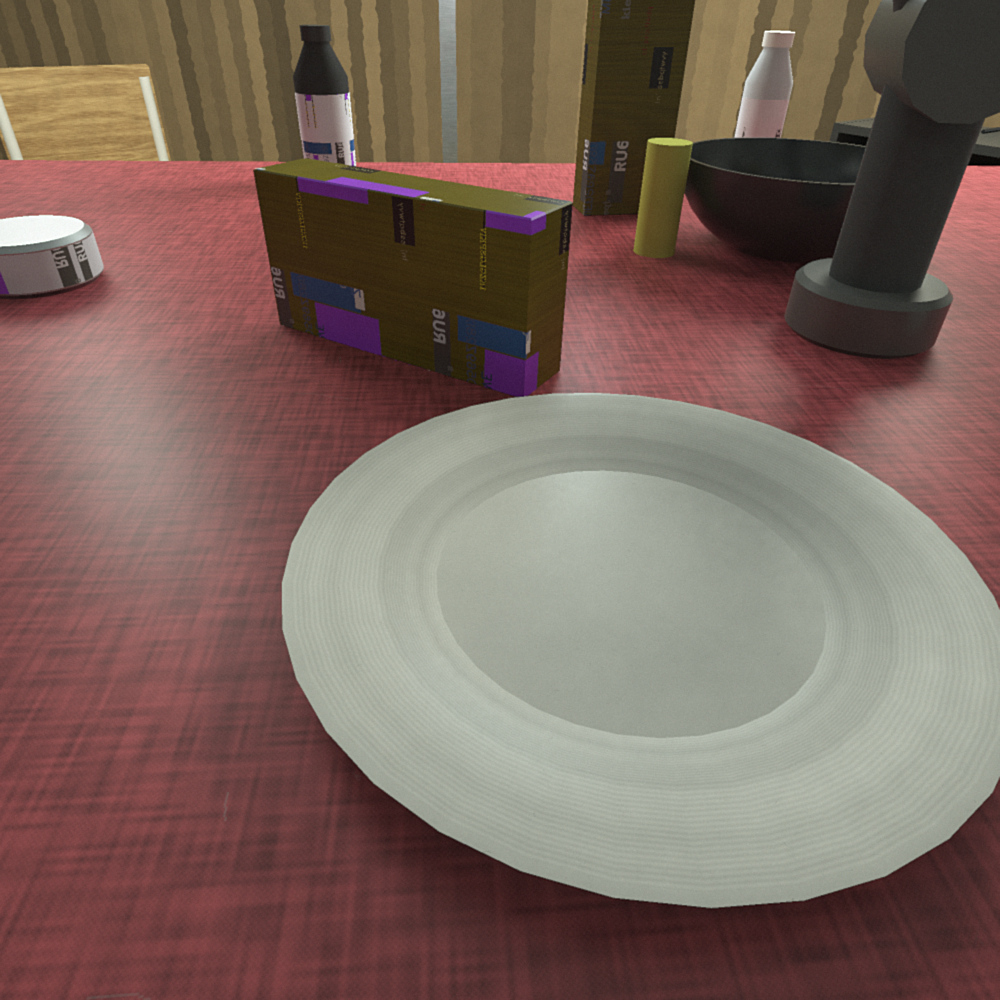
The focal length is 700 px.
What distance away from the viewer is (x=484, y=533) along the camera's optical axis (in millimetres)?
270

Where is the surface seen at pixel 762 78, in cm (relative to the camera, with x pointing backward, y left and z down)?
(-73.3, -27.7, -44.4)

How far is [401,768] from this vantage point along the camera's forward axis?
6.90 inches

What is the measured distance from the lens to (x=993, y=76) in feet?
1.103

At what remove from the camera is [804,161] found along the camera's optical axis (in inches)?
25.31

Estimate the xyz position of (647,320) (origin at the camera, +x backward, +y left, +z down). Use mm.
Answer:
(-462, -98, -119)

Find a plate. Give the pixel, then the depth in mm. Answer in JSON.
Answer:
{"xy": [648, 649], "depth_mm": 224}

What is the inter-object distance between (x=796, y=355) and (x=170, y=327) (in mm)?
387

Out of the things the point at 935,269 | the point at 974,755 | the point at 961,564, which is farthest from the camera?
the point at 935,269

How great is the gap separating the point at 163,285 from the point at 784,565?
0.457 meters

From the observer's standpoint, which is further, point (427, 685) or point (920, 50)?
point (920, 50)

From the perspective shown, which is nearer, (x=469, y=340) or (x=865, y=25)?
(x=469, y=340)

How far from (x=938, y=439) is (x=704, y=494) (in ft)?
0.464

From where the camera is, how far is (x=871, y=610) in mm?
234

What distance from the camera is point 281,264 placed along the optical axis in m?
0.414

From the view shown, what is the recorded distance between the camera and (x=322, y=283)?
15.91 inches

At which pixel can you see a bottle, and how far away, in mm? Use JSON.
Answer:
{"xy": [323, 99], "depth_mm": 714}

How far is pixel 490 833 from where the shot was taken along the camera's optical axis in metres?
0.162

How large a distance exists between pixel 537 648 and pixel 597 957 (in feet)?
0.287
